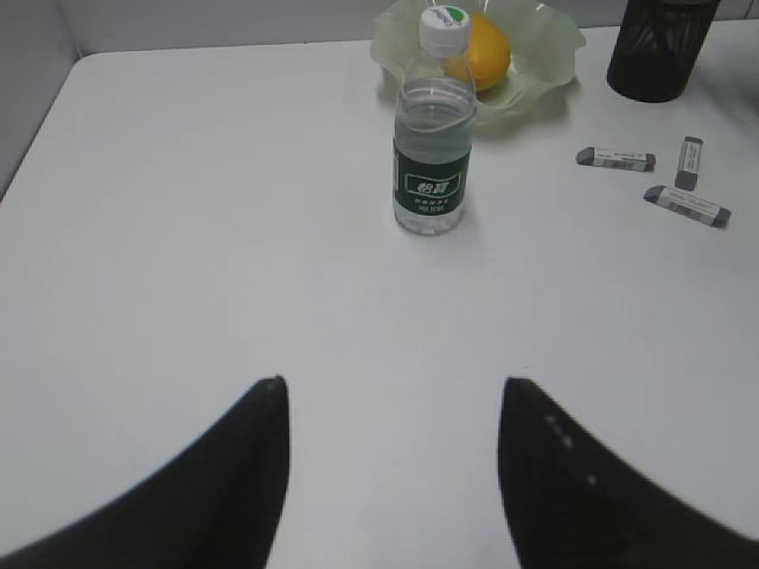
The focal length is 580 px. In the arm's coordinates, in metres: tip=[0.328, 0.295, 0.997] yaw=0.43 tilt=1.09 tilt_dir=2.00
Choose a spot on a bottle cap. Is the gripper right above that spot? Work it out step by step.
Bottle cap: at (444, 24)
Going straight down, the gripper lands: below the image
Offset right in the image ≈ 0.034 m
Offset up in the image ≈ 0.298 m
Image right, in the arm's axes = (cos(yaw), sin(yaw)) = (cos(0.43), sin(0.43)) = (0.909, 0.417)
Image up, in the arm's axes = (-sin(yaw), cos(yaw)) = (-0.417, 0.909)
Move = offset right * image right + offset up * image up = 0.034 * (0.909, 0.417) + 0.298 * (-0.417, 0.909) = (-0.093, 0.285) m
Goal = tip + move = (0.328, 0.295) + (-0.093, 0.285) = (0.235, 0.580) m
Distance to move = sqrt((-0.093)^2 + 0.285^2) = 0.300 m
Lined up (within 0.02 m)? 0.300 >= 0.02, so no
